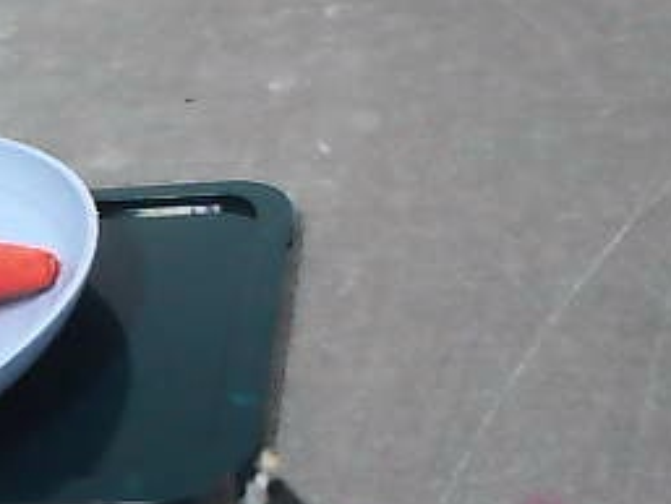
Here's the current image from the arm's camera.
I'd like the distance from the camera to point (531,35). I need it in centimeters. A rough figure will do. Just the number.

53

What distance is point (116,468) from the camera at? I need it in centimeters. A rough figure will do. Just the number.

30

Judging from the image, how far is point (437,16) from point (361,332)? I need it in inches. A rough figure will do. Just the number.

10

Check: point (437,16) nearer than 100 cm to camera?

Yes.

